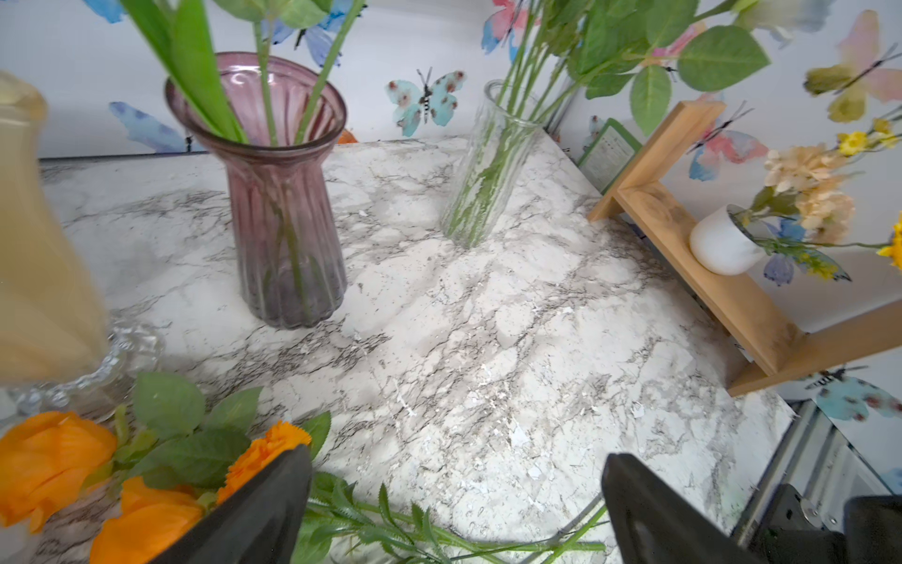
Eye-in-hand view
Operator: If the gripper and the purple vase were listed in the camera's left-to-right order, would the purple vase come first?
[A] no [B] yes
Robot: [B] yes
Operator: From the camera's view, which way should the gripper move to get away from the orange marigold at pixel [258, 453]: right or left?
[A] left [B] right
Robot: [B] right
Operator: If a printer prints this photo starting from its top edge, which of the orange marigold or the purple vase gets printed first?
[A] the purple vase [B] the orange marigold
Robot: [A] the purple vase
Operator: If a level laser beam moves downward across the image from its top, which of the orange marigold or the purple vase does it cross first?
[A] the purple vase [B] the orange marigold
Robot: [A] the purple vase
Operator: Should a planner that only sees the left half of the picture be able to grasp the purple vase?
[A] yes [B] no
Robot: [A] yes
